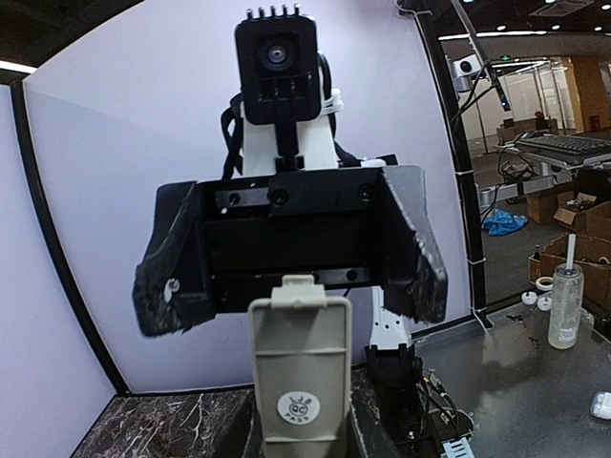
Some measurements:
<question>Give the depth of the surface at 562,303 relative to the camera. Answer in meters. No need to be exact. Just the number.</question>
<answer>0.46</answer>
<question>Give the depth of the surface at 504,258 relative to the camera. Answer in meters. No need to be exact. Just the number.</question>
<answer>2.47</answer>
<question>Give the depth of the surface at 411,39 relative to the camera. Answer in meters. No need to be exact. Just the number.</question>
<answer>0.57</answer>
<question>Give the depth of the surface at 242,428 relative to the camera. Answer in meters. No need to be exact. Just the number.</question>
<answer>0.07</answer>
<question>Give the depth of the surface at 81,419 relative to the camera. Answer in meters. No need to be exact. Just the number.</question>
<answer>0.63</answer>
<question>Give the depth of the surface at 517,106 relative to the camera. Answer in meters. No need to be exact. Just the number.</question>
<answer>4.05</answer>
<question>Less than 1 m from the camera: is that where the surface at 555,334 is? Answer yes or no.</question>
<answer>Yes.</answer>
